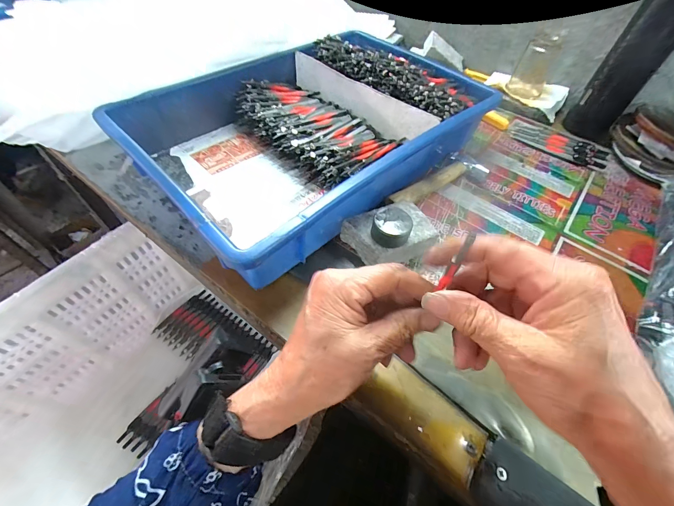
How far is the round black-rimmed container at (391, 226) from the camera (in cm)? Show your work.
Edges: (391, 205), (391, 248)
Real span ≈ 4.3 cm
Span in the image = 248 - 205 = 43 px
Focal length ≈ 300 px
Distance from the camera = focal length × real span / span in the image = 300 × 4.3 / 43 = 30.0 cm
